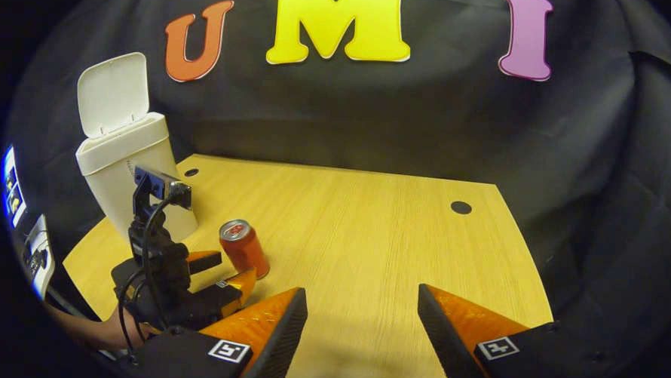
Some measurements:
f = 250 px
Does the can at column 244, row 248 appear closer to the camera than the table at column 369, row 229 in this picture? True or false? true
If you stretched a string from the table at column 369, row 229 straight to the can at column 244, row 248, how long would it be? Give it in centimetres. approx. 25.6 cm
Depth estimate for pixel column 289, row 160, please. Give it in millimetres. approx. 708 mm
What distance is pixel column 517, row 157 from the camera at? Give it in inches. approx. 20.0 in
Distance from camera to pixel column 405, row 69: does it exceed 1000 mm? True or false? false
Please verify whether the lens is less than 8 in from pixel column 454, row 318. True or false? true
